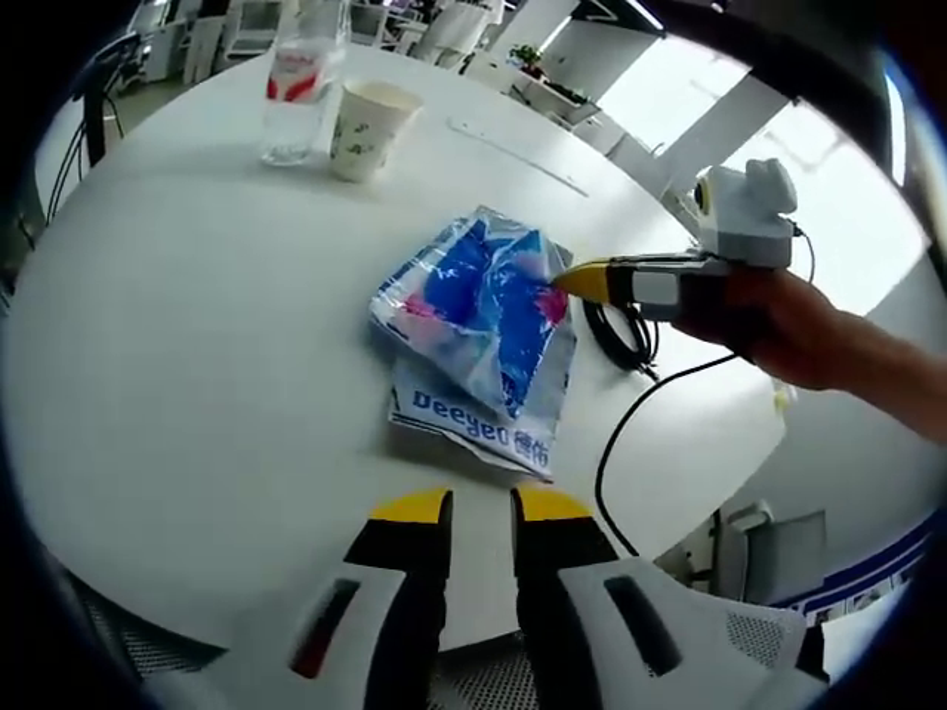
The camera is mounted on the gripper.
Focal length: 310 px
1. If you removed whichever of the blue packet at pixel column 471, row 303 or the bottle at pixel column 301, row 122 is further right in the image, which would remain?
the bottle
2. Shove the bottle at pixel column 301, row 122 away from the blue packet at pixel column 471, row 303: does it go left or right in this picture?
left
